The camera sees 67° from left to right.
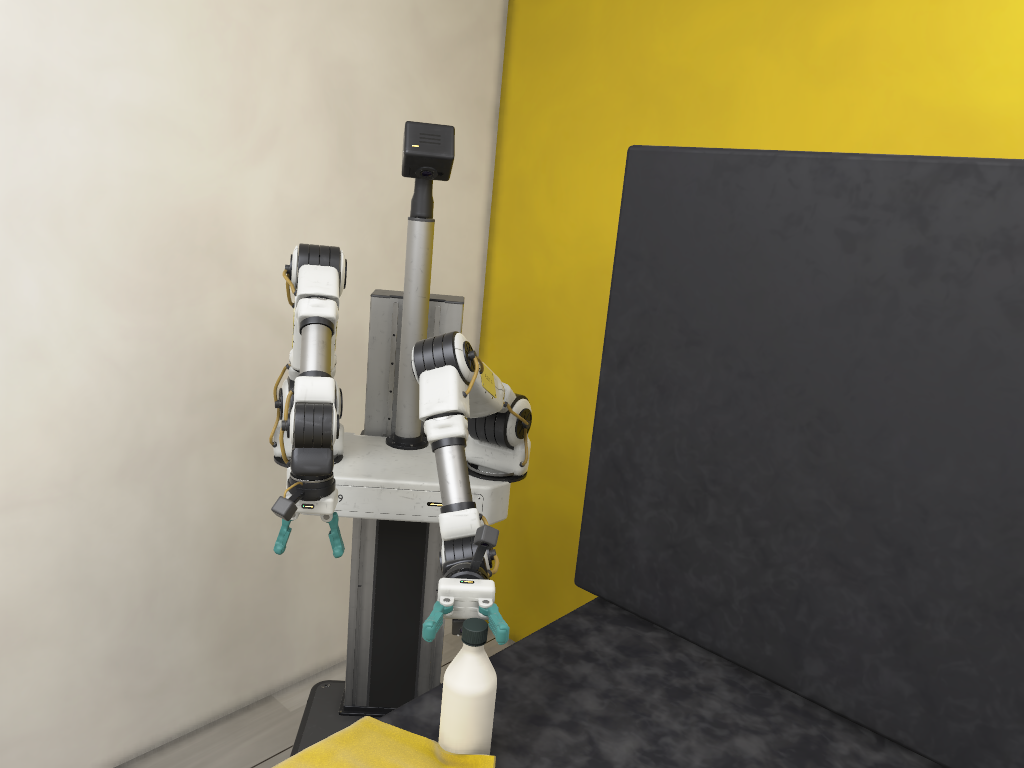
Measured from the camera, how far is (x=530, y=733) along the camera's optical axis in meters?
1.056

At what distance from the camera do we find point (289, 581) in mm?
2169

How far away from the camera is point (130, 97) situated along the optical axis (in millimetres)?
1577

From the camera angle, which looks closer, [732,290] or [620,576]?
[732,290]

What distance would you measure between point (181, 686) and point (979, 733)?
178.4 cm

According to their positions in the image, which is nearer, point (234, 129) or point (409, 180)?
point (234, 129)

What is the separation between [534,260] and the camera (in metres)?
2.337

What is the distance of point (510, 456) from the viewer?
1.467 m

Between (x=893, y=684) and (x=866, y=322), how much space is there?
51.5 centimetres

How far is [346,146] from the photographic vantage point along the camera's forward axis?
198.5 cm

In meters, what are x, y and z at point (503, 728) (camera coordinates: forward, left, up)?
(1.061, 0.012, -0.474)

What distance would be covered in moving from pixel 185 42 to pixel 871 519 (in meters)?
1.602

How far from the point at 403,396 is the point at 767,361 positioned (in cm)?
72.6

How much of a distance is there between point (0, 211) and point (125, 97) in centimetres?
33.4

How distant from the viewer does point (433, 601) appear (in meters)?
1.741

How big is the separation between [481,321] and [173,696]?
1374 millimetres

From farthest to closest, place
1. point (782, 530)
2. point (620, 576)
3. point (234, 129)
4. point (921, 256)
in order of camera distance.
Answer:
point (234, 129) → point (620, 576) → point (782, 530) → point (921, 256)

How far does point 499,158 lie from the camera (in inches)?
93.76

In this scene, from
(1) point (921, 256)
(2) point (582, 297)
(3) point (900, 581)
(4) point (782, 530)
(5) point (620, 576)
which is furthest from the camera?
(2) point (582, 297)

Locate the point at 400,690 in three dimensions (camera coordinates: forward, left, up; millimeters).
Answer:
(1792, 259, -712)

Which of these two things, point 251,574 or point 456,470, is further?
point 251,574

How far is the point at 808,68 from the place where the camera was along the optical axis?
174.3 centimetres

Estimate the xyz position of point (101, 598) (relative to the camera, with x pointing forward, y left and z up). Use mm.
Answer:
(1772, 943, -493)
